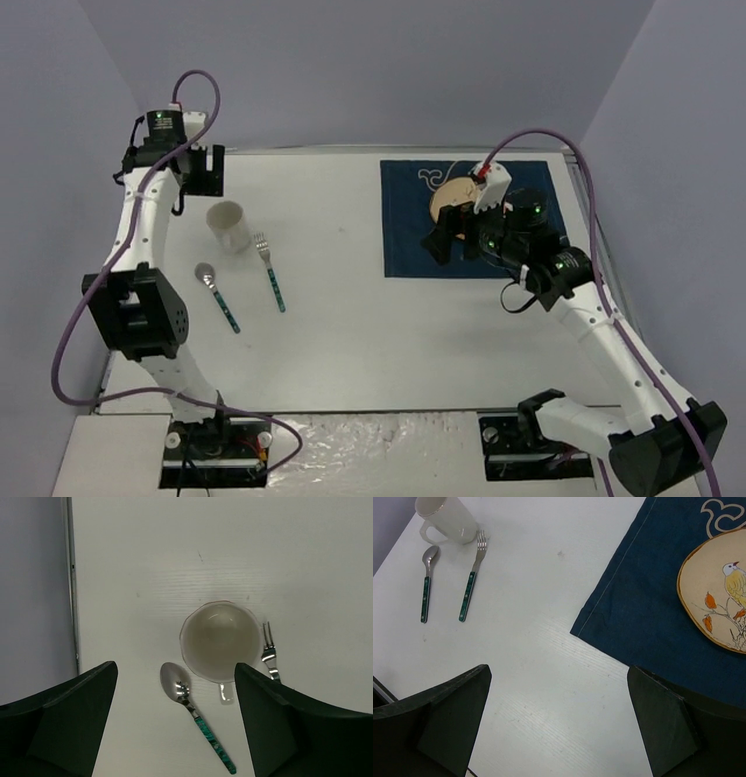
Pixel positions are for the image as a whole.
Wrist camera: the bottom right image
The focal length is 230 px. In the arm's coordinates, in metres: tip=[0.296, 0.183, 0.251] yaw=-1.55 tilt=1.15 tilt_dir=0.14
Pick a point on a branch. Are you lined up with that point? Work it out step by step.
Branch: at (726, 614)
Where the gripper would land, going straight down: (600, 688)
Gap right in the picture ≈ 0.196 m
Gap up in the picture ≈ 0.104 m
Picture right, in the arm's axes = (cos(yaw), sin(yaw)) = (cos(-1.55), sin(-1.55)) = (0.021, -1.000)
Picture up, in the arm's axes = (-sin(yaw), cos(yaw)) = (1.000, 0.021)
Move = gap right × picture right + gap up × picture up = 0.196 × (0.021, -1.000) + 0.104 × (1.000, 0.021) = (0.108, -0.194) m
Target = tip + move = (0.296, 0.183) + (0.108, -0.194) = (0.404, -0.011) m
Length of the move = √(0.108² + (-0.194)²) = 0.222 m
Lined up (within 0.02 m)? 0.222 ≥ 0.02, so no
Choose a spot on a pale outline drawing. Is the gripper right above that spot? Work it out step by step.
Pale outline drawing: at (709, 510)
Where the gripper would land, going straight down: (600, 688)
Gap right in the picture ≈ 0.207 m
Gap up in the picture ≈ 0.298 m
Picture right, in the arm's axes = (cos(yaw), sin(yaw)) = (cos(-1.55), sin(-1.55)) = (0.021, -1.000)
Picture up, in the arm's axes = (-sin(yaw), cos(yaw)) = (1.000, 0.021)
Move = gap right × picture right + gap up × picture up = 0.207 × (0.021, -1.000) + 0.298 × (1.000, 0.021) = (0.302, -0.201) m
Target = tip + move = (0.296, 0.183) + (0.302, -0.201) = (0.598, -0.018) m
Length of the move = √(0.302² + (-0.201)²) = 0.363 m
Lined up (within 0.02 m)? 0.363 ≥ 0.02, so no
